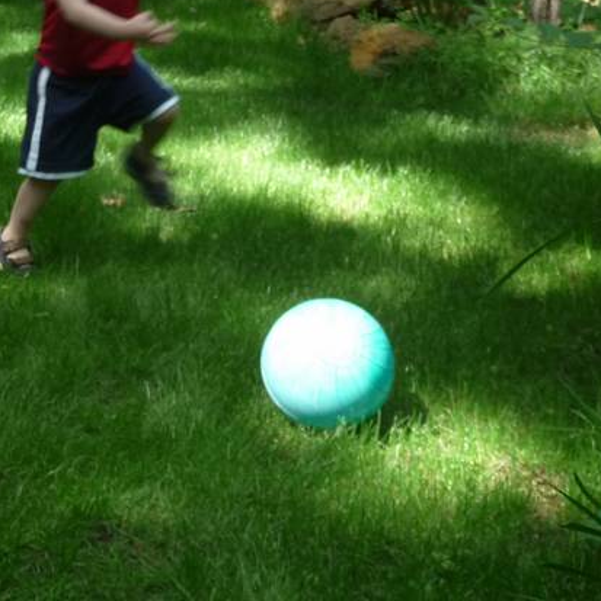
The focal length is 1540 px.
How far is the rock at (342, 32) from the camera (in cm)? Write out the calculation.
Edge pixels: (328, 22), (356, 36)
Physical size ≈ 15.6 cm
Size in the image = √((356 - 328)² + (36 - 22)²) = 31 px
Distance = focal length × physical size / size in the image = 1540 × 15.6 / 31 = 775.0 cm
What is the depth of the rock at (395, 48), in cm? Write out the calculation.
Edge pixels: (351, 67), (426, 33)
Physical size ≈ 38.0 cm
Size in the image = √((426 - 351)² + (67 - 33)²) = 82 px
Distance = focal length × physical size / size in the image = 1540 × 38.0 / 82 = 713.7 cm
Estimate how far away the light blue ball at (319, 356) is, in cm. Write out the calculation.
Edge pixels: (259, 363), (395, 363)
Physical size ≈ 31.1 cm
Size in the image = 395 - 259 = 136 px
Distance = focal length × physical size / size in the image = 1540 × 31.1 / 136 = 352.2 cm
